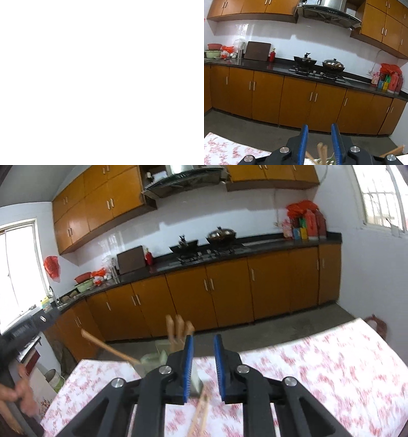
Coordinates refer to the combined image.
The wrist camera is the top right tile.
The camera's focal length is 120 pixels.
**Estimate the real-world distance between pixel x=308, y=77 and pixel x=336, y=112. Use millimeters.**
570

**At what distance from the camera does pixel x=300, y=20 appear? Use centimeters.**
172.0

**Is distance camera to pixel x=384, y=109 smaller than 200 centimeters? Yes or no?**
yes

